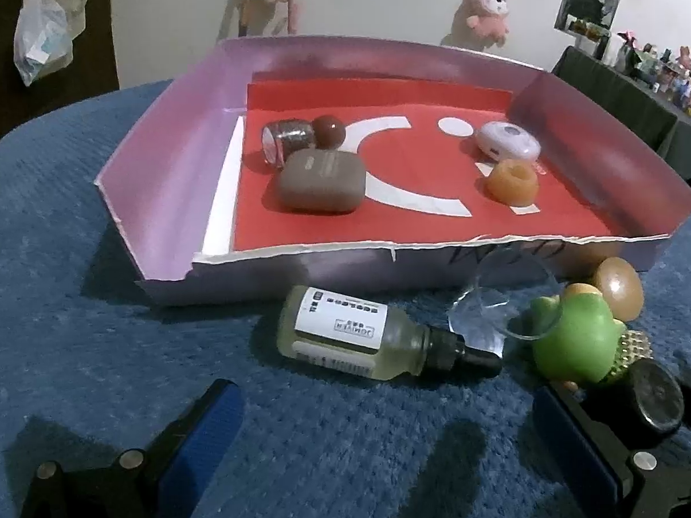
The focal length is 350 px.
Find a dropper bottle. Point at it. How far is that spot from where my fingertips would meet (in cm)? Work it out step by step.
Where the fingertips would meet: at (384, 375), depth ≈ 13.1 cm
Dropper bottle: at (356, 337), depth ≈ 11.9 cm
Forward = object depth - fingertip depth = 11.9 - 13.1 = -1.2 cm
Right of the fingertips ≈ -1.0 cm
Down from the fingertips ≈ -1.7 cm
Straight-line distance = √(forward² + right² + down²) = √((-1.2)² + (-1.0)² + (-1.7)²) = 2.3 cm
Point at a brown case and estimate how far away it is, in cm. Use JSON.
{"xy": [320, 181], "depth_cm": 18.2}
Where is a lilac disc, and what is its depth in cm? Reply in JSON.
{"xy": [506, 140], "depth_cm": 24.4}
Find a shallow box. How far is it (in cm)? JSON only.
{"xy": [172, 159], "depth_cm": 16.2}
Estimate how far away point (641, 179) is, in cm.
20.6
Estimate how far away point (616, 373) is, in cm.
12.8
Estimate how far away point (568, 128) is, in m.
0.276
